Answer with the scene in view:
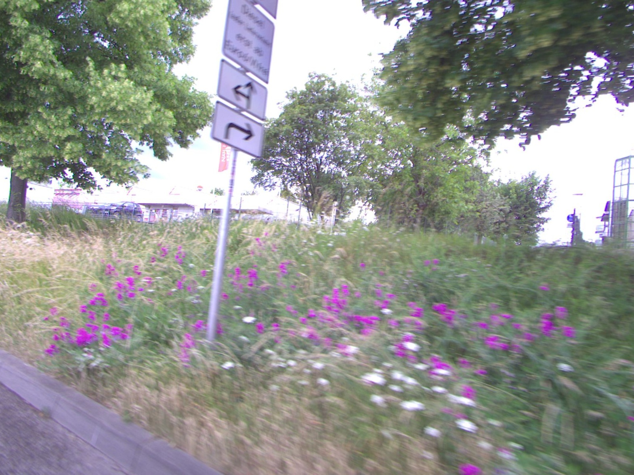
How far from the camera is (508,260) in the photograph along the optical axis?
248 inches

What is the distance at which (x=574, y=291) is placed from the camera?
192 inches

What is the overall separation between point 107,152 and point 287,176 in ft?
21.8

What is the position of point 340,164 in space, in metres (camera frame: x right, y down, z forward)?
(0.79, -2.43, 13.56)

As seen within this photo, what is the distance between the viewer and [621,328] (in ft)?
14.1

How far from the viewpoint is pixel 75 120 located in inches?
348

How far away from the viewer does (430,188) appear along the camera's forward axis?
18.9 meters

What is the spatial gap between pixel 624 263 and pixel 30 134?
36.8 feet

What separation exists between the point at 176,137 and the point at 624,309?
12.3m

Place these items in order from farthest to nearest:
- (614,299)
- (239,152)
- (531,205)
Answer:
(531,205), (614,299), (239,152)

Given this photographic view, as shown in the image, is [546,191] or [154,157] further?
[546,191]

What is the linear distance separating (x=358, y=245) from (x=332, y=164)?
7134mm

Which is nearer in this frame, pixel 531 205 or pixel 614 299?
pixel 614 299

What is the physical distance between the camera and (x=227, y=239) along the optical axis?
27.5ft

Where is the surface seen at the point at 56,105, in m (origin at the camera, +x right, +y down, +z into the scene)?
(-5.77, -2.80, 8.69)

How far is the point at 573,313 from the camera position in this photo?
444 cm

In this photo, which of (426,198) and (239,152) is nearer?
(239,152)

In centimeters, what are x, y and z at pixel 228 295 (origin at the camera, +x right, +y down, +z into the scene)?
(-111, 70, 487)

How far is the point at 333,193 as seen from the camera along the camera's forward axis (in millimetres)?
13292

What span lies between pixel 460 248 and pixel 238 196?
4850cm

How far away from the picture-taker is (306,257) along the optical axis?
609 centimetres

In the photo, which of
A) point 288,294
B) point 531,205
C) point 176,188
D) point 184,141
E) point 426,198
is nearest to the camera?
point 288,294

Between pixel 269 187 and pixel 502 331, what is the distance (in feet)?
42.7
